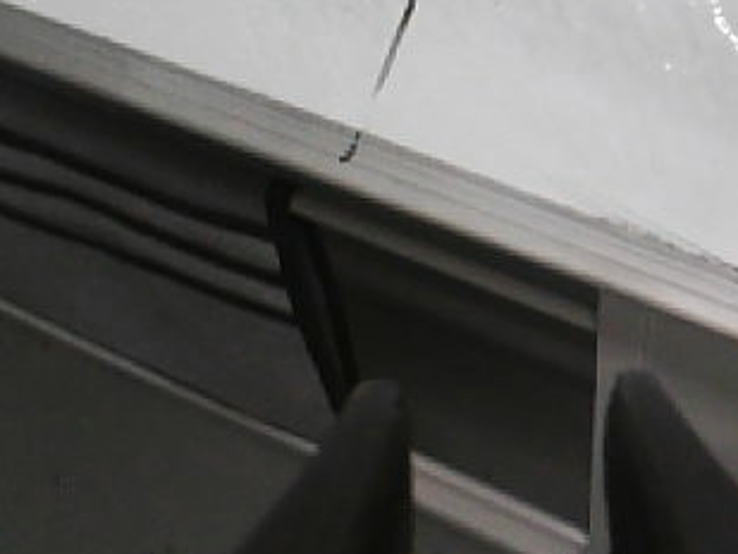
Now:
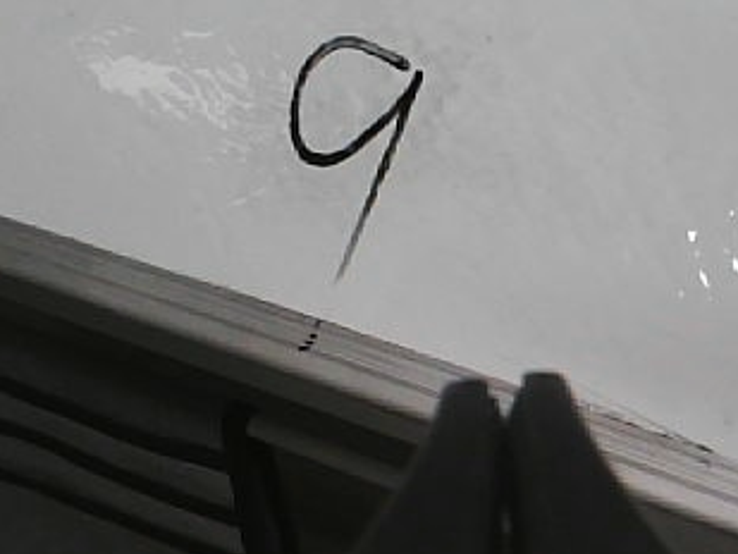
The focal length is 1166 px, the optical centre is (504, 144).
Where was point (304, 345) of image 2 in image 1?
[344, 155]
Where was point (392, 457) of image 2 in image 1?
[431, 239]
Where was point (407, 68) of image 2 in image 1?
out of view
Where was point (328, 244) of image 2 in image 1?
[365, 55]
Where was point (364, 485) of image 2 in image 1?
[403, 259]
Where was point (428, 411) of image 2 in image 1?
[468, 224]
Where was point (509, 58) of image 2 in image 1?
out of view
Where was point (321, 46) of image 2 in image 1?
out of view
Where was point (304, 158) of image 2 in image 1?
out of view
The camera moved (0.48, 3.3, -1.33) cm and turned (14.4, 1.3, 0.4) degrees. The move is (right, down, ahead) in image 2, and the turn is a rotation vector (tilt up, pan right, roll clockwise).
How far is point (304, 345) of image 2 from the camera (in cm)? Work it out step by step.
In image 1: (344, 155)
Lens distortion: small
Corrected for the turn = (344, 155) rotated by (-14.4, -1.3, -0.4) degrees = (312, 457)
Parallax in y = 457 - 345 = 112 px
Pixels from centre = 457 - 144 = 313 px
Depth = (focal length * move down - pixels from centre * move ahead) / parallax = (1166 * 3.3 - 313 * (-1.33)) / 112 = (3847.8 - (-416.29)) / 112 = 4264.09 / 112 = 38.1 cm
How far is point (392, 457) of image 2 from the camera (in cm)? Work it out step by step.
In image 1: (431, 239)
Lens distortion: small
Corrected for the turn = (431, 239) rotated by (-14.4, -1.3, -0.4) degrees = (401, 548)
Parallax in y = 548 - 457 = 91 px
Pixels from centre = 548 - 144 = 404 px
Depth = (focal length * move down - pixels from centre * move ahead) / parallax = (1166 * 3.3 - 404 * (-1.33)) / 91 = (3847.8 - (-537.32)) / 91 = 4385.12 / 91 = 48.2 cm
